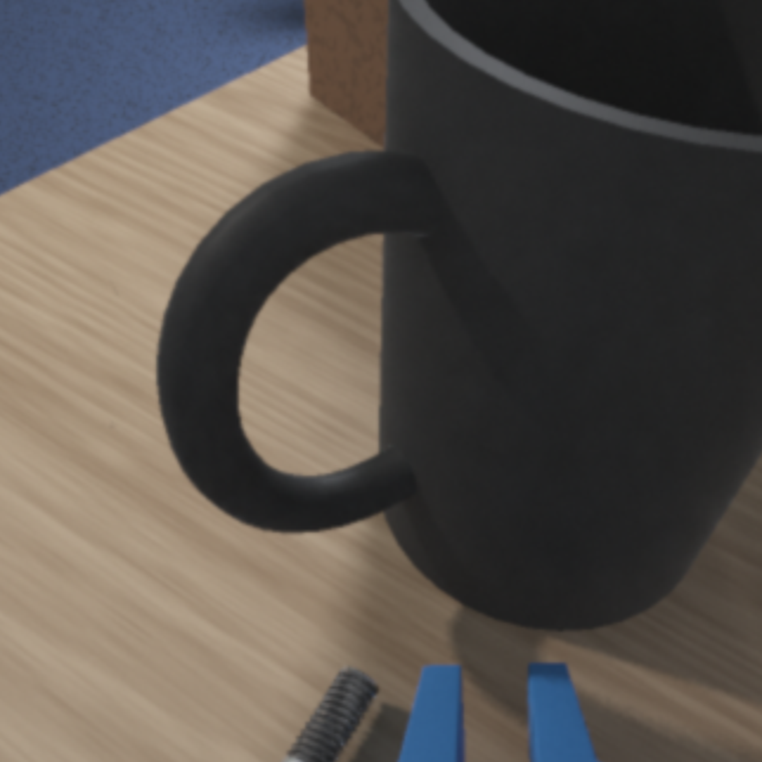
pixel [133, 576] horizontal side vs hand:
left
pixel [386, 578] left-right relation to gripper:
left
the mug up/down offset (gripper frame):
3.0 in up
